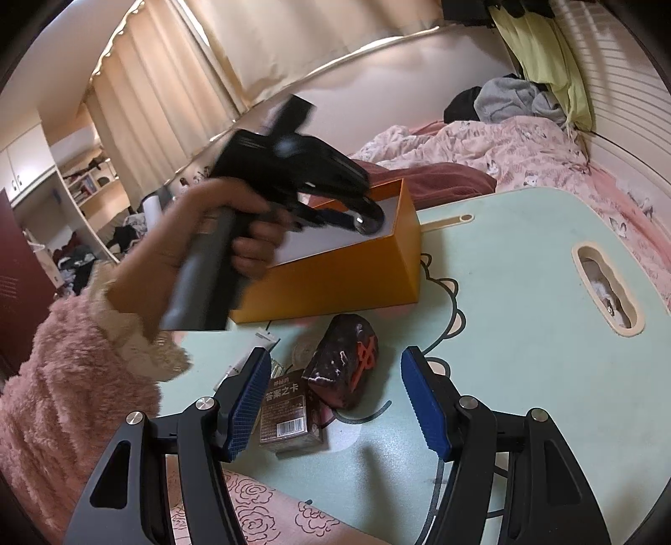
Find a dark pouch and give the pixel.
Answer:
(345, 364)

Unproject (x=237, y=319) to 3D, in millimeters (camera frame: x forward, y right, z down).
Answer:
(311, -124, 44)

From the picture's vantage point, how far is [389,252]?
0.596 ft

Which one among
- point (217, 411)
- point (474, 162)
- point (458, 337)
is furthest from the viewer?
point (474, 162)

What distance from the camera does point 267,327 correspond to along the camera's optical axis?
0.28 metres

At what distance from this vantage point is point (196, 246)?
0.14m

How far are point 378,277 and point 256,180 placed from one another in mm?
115

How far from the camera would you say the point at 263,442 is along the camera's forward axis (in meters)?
0.14

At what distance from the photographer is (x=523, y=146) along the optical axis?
1.677 ft

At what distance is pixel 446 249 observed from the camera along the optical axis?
24.2cm

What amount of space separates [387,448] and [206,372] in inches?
9.11

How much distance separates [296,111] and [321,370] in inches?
7.76

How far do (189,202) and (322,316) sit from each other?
0.532ft

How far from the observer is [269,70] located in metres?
1.03

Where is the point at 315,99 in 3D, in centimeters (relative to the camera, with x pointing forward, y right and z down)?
(112.6, -10.4, -99.9)

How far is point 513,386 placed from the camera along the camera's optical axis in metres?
0.12

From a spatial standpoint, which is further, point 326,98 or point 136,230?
point 136,230

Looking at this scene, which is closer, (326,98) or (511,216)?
(511,216)
